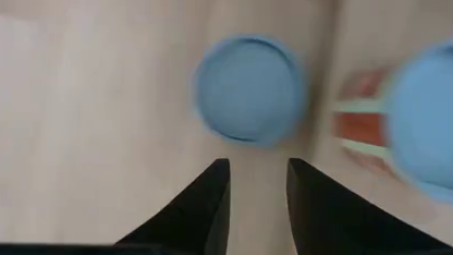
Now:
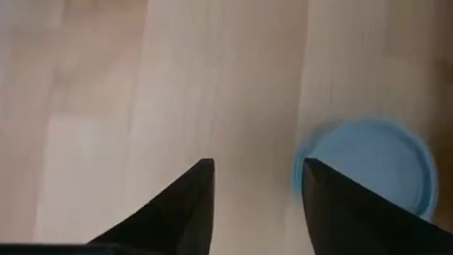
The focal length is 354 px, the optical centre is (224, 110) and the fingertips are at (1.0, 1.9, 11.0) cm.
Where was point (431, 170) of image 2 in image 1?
[300, 85]
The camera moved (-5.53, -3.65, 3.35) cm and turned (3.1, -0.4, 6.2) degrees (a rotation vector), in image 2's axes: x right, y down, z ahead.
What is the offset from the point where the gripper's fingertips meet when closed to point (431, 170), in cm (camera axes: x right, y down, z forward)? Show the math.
In image 1: (300, 85)
Lens distortion: small
Without the rotation = (300, 85) rotated by (-3.1, 0.4, -6.2) degrees = (300, 96)
Disparity in x = 300 - 431 = -131 px
Pixels from centre = 300 - 224 = 76 px
Depth = (focal length * move right - pixels from centre * move ahead) / disparity = (354 * (-5.53) - 76 * 3.35) / (-131) = (-1957.62 - 254.6) / (-131) = -2212.22 / (-131) = 16.9 cm
Right of the camera = (x - centre x) * depth / focal length = (431 - 224) * 16.9 / 354 = 9.9 cm
Down from the camera = (y - centre y) * depth / focal length = (170 - 110) * 16.9 / 354 = 2.9 cm
Offset = (right, down, depth) - fingertips = (9.9, 2.9, 16.9) - (1.0, 1.9, 11.0) = (8.9, 1.0, 5.9) cm
Between the fingers? no
